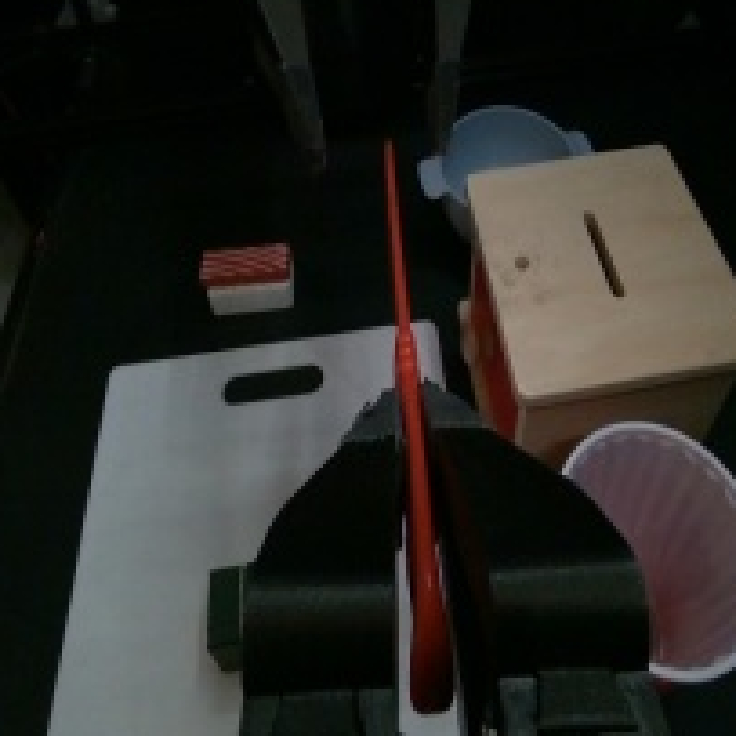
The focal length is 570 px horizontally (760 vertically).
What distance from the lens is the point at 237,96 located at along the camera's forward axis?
0.610m

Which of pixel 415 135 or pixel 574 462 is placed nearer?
pixel 574 462

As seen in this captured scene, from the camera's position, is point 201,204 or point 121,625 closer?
point 121,625

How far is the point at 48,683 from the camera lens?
35.6 centimetres

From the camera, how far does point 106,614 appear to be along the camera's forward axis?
0.373 metres

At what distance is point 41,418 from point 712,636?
1.538ft

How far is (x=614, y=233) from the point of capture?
1.153 ft

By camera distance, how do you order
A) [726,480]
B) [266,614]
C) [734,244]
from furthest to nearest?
[734,244] → [726,480] → [266,614]

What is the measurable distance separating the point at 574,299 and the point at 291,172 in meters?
0.332

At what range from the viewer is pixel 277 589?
68mm

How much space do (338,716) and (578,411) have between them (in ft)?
0.919

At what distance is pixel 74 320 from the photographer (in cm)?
49.4

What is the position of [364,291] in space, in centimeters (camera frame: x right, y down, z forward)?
(-0.3, -4.9, 48.9)

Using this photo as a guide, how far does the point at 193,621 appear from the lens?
367 millimetres

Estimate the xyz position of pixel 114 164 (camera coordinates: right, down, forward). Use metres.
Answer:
(-0.264, -0.159, 0.592)

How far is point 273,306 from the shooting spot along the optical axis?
1.575 ft

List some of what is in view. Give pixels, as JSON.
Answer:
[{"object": "blade", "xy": [400, 270]}]

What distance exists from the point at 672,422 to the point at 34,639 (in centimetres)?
41.2
